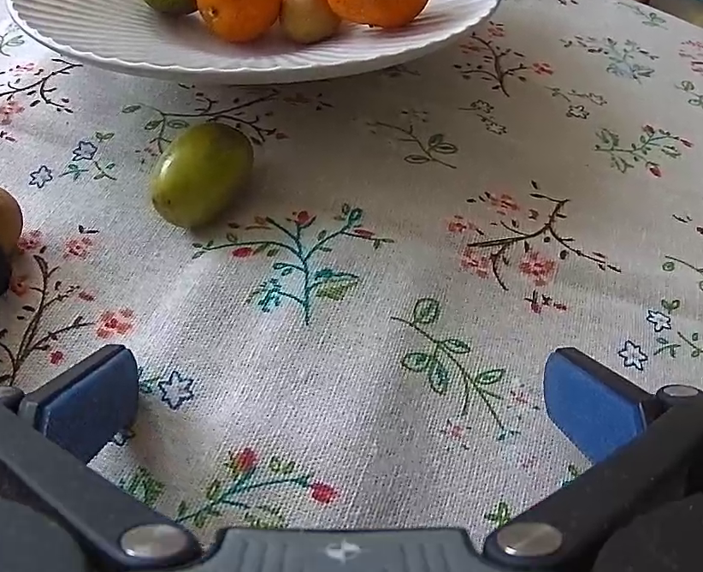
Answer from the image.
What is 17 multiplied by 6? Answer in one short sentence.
17 multiplied by 6 is 102.

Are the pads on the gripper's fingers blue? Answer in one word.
Yes

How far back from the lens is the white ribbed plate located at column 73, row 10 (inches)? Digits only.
8.6

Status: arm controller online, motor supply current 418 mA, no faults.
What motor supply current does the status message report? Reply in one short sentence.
The motor supply current is reported as 418 mA.

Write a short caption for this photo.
Gripper facing fruit on a floral tablecloth

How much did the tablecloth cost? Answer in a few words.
Can't tell from the photo

